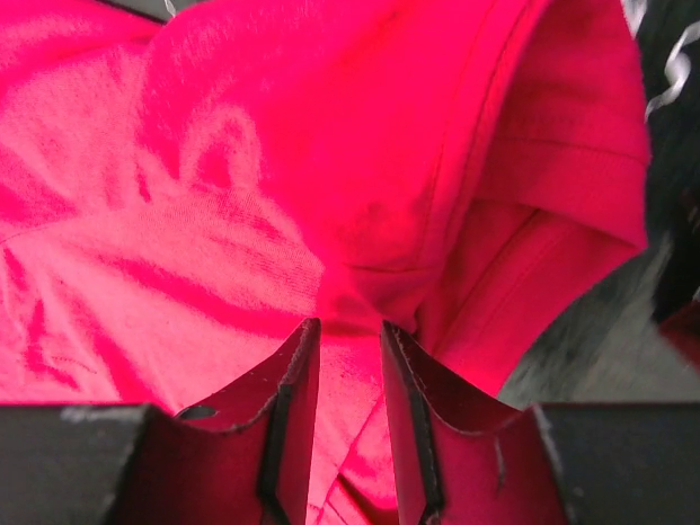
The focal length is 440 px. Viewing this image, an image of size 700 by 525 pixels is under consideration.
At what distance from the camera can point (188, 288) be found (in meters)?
0.169

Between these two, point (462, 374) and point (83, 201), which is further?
point (83, 201)

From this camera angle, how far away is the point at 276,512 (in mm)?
68

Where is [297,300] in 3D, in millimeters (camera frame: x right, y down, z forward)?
(-18, 13, 148)

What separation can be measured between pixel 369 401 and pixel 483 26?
11.8cm

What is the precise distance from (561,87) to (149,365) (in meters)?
0.191

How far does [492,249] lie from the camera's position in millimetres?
125

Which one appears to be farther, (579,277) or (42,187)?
(42,187)

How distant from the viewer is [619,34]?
98mm

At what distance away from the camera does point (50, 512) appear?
2.9cm

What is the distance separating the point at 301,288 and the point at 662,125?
108 millimetres

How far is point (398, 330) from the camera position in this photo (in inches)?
5.09

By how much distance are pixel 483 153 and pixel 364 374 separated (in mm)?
83

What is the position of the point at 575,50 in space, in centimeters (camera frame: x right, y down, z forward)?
(5.2, -4.9, 10.2)

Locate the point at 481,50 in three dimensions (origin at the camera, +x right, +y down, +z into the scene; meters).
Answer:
(0.030, -0.049, 0.102)

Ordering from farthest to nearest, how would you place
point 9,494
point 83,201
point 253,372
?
1. point 83,201
2. point 253,372
3. point 9,494

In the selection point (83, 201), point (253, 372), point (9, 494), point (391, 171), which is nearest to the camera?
point (9, 494)

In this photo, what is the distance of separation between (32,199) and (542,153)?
193mm

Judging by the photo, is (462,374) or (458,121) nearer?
(458,121)

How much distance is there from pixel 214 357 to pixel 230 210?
66 mm

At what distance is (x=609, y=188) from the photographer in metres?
0.106

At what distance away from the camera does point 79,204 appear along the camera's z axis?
0.173 meters

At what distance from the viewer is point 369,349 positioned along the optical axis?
0.489ft
